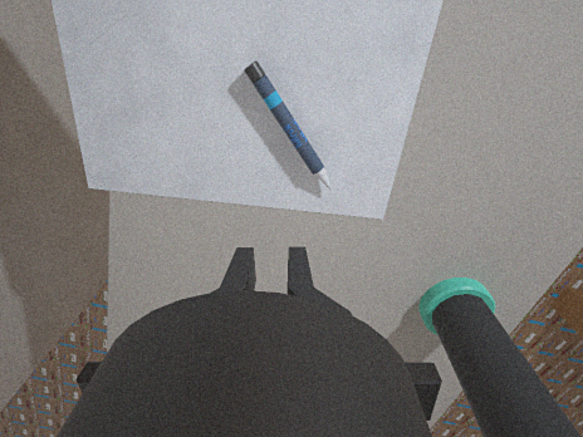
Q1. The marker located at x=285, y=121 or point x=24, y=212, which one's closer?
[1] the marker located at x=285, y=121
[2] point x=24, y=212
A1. 1

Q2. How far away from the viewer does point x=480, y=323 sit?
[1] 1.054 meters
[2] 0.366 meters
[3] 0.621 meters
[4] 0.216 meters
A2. 2

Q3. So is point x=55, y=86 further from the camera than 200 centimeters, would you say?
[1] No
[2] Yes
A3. 1

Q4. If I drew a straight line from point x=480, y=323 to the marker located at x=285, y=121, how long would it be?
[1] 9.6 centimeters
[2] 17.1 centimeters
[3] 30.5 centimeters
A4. 3

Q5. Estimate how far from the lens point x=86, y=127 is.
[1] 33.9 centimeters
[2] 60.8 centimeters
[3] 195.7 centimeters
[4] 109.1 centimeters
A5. 1

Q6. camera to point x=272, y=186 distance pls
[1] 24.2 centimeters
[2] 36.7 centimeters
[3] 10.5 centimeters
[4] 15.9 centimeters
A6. 2

